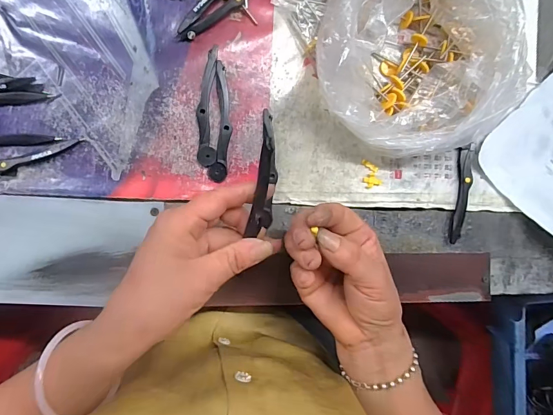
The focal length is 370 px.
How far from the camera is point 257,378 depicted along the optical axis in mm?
290

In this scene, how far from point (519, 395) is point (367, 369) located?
1.067ft

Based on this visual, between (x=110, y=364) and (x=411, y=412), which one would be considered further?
(x=411, y=412)

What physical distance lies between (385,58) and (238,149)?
0.17m

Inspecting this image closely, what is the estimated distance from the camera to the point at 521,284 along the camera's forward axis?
0.40 metres

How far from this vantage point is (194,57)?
335 mm

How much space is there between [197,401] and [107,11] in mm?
330

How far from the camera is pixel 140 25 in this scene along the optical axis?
0.33 metres

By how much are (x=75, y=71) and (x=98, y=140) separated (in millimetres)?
68

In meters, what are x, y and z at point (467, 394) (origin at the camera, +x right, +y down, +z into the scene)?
(0.306, 0.295, 0.638)

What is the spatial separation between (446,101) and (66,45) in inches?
13.80

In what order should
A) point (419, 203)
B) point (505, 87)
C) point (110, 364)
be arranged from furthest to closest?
point (419, 203), point (505, 87), point (110, 364)

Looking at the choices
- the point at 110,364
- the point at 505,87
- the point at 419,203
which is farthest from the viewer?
the point at 419,203

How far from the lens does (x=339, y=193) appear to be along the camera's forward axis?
36.3 cm

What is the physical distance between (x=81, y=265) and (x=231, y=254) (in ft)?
0.52

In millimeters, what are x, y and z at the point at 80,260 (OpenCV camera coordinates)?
(-175, 45, 336)

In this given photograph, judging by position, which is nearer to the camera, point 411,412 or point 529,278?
point 411,412

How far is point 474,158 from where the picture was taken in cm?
36.7

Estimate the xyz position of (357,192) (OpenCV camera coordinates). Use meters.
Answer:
(0.079, -0.017, 0.364)

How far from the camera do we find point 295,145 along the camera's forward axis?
1.169 ft

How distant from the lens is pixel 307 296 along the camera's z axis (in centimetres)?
31.4

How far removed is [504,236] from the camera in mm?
389

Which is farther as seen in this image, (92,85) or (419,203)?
(419,203)
